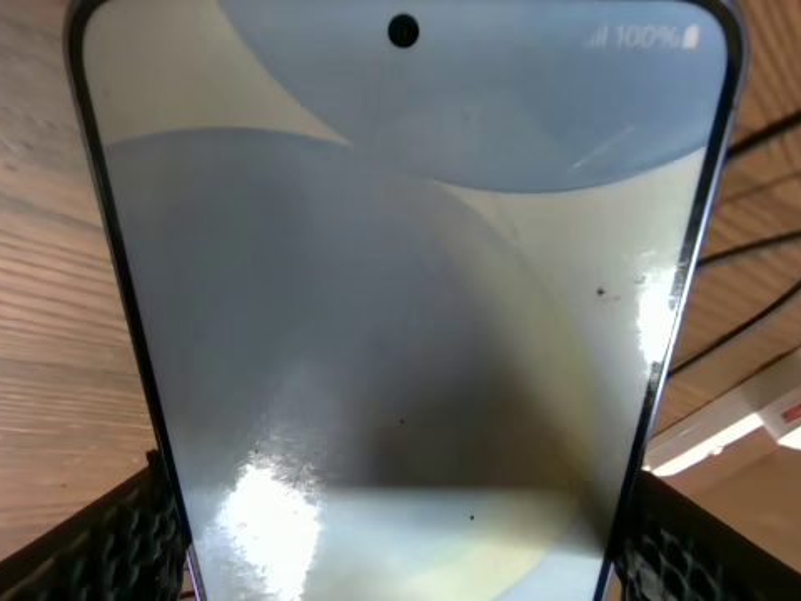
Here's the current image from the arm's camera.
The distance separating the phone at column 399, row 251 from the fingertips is 48 mm.
